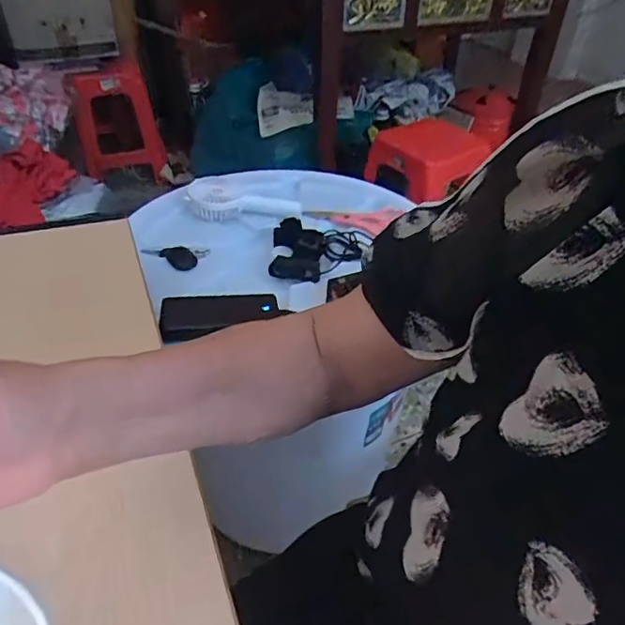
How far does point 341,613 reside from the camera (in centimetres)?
42.1

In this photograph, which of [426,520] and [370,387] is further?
[370,387]

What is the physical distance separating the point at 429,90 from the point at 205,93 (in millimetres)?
1114

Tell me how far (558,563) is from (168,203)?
2.826 feet

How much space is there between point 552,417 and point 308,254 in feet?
2.083

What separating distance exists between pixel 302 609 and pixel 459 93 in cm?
233.1

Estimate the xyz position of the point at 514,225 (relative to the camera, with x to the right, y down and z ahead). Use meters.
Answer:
(0.105, -0.045, 0.272)

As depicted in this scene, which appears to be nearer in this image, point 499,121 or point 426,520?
point 426,520

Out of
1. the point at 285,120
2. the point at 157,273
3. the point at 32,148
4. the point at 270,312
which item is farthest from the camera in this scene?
the point at 285,120

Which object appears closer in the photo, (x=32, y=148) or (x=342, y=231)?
(x=342, y=231)

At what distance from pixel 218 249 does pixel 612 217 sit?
2.332 feet

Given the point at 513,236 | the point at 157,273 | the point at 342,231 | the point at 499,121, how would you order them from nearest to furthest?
the point at 513,236 → the point at 157,273 → the point at 342,231 → the point at 499,121

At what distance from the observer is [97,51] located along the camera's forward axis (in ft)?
7.237

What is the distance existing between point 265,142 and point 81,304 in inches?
59.35

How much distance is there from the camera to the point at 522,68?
2.271 m

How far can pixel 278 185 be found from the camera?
104.1 cm

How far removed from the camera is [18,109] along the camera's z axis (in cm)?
147.8

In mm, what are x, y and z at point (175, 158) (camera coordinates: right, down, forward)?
(-731, -821, 2782)

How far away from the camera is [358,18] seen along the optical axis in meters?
1.708

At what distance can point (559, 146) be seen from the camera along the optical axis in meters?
0.249

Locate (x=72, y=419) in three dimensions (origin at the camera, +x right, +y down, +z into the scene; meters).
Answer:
(-0.115, 0.051, 0.251)

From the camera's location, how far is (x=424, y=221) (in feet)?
1.203

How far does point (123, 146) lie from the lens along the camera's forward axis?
2.579m
